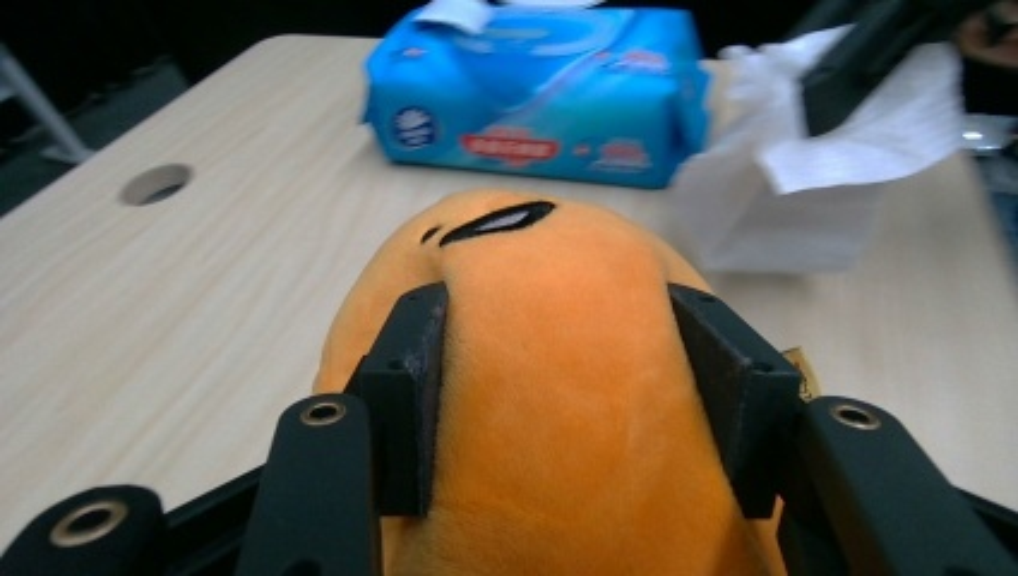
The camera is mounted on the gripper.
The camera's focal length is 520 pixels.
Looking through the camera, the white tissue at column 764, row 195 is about 19.1 cm away.
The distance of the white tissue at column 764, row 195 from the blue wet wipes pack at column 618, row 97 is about 12.0 cm.
